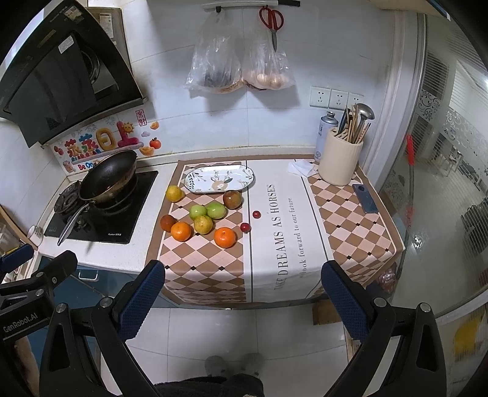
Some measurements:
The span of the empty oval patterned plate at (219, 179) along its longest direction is 28.6 cm.
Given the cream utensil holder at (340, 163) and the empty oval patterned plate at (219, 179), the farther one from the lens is the empty oval patterned plate.
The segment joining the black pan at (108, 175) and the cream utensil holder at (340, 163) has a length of 102.0 cm.
